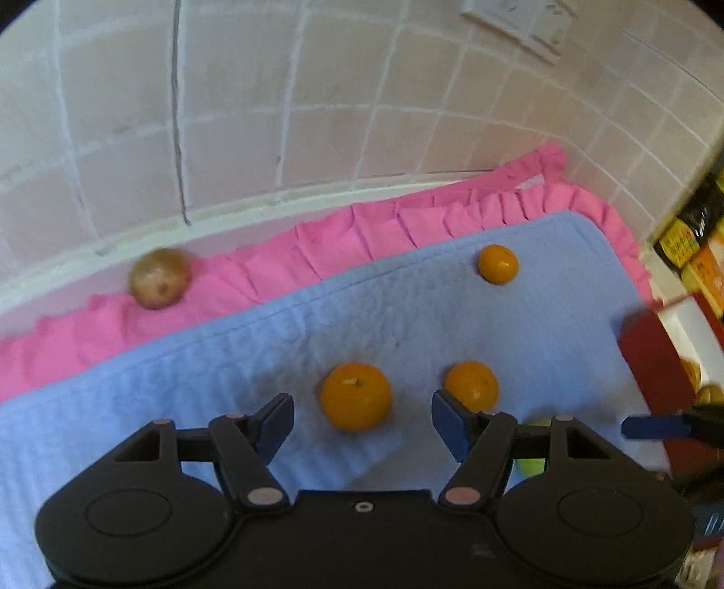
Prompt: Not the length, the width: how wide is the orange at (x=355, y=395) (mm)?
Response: approx. 41mm

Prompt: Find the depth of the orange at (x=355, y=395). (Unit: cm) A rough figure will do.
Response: approx. 18cm

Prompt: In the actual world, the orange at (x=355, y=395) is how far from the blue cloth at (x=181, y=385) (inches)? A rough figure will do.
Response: approx. 4in

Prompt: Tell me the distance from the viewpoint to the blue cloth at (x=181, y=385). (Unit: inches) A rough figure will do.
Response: approx. 7in

